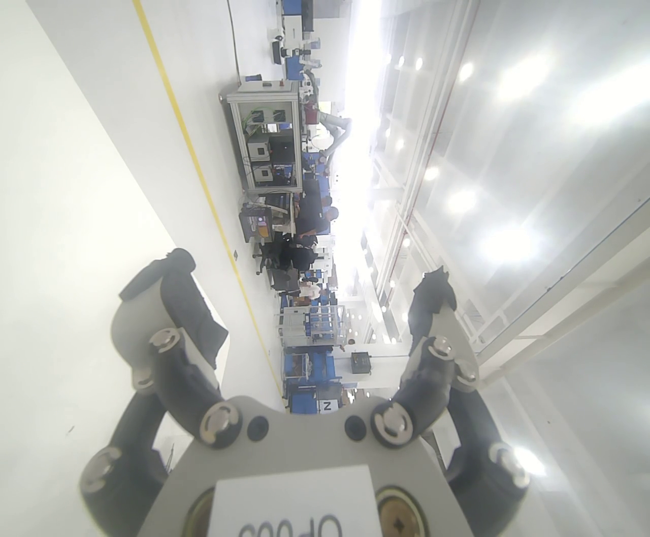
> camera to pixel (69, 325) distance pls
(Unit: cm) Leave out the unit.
31.4
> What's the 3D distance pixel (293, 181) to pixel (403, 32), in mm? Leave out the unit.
4473
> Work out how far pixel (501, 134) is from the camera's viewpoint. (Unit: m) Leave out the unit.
3.447
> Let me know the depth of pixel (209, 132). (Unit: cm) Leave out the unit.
224.5
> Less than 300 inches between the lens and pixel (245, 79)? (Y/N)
Y
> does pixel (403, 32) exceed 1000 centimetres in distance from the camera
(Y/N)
N
